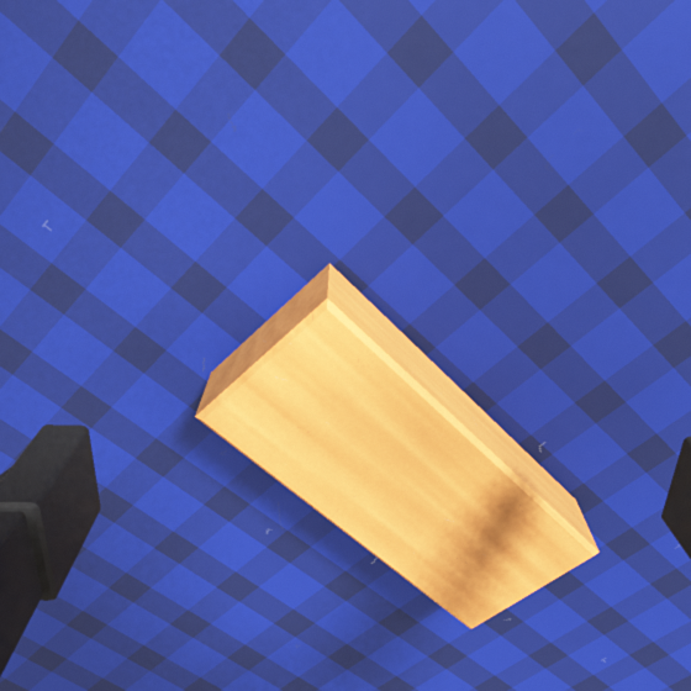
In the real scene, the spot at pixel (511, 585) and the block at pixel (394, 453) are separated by 0.049 metres, point to point.
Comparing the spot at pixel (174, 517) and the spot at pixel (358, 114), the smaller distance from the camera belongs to the spot at pixel (358, 114).
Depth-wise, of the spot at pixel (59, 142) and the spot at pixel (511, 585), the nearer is the spot at pixel (59, 142).
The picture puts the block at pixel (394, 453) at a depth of 0.137 metres.
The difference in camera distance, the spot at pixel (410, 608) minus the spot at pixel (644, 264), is 0.051 metres.
